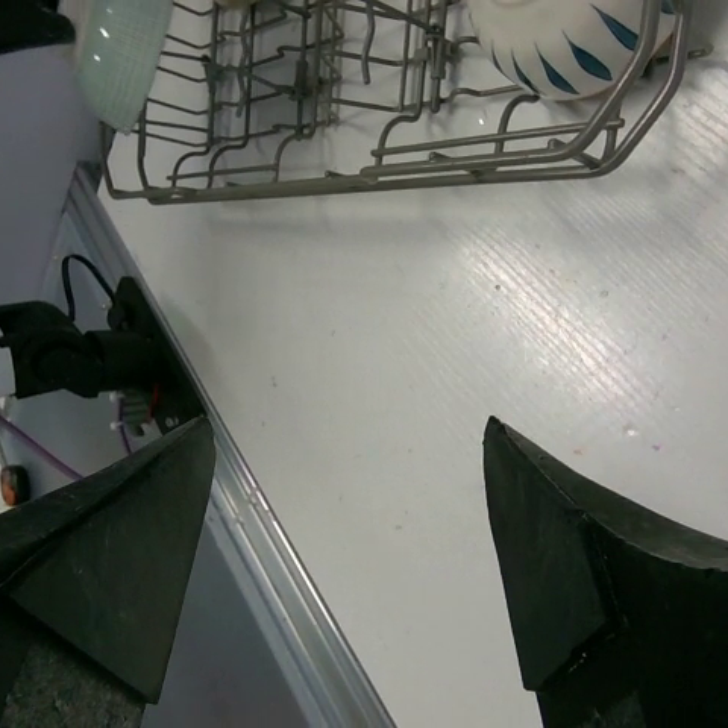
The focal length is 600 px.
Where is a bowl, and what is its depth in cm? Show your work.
Position in the image: (120, 41)
Endpoints: (76, 48), (155, 68)
Size in pixels = sqrt((155 - 76)^2 + (68 - 48)^2) = 81 px
True size ≈ 5.1 cm
Depth = focal length * true size / size in pixels = 600 * 5.1 / 81 = 37.8 cm
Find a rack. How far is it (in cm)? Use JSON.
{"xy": [282, 97], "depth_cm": 47.6}
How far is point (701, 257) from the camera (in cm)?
28.0
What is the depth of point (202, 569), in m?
0.596
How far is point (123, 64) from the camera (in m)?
0.372
